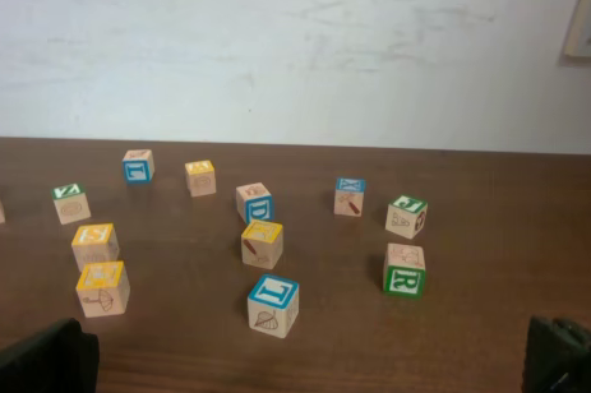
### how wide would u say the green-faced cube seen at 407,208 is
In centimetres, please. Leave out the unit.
3.7

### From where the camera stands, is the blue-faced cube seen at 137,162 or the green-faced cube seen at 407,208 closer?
green-faced cube

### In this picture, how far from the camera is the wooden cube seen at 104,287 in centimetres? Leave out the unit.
31.5

